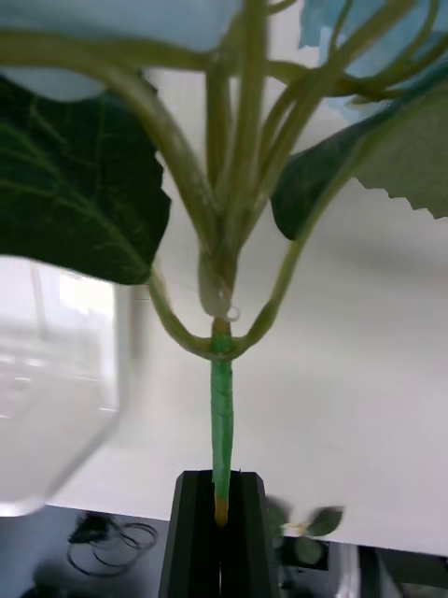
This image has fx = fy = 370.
The point at (64,576) or the point at (265,283), farther from camera?
Answer: point at (64,576)
Looking at this photo, what's the depth of the point at (138,288) in centimetres? A rough figure will do.
Answer: 28
How far into the scene is the point at (111,575), counting from the camera in centimetres? A rough figure will do.
Answer: 201
Looking at this photo, what's the depth of the point at (79,492) in centimetres? A rough figure will do.
Answer: 41
